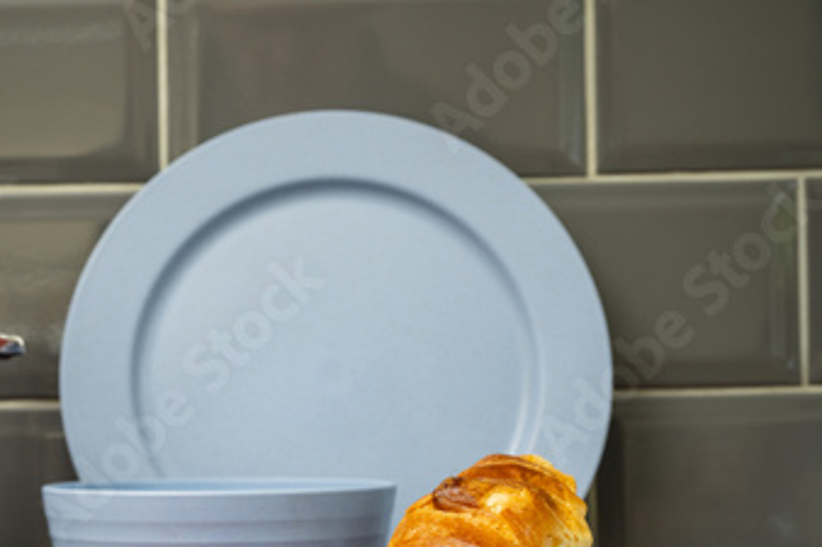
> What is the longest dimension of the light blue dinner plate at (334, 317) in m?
0.263 metres
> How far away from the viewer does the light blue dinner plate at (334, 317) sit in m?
1.132 metres
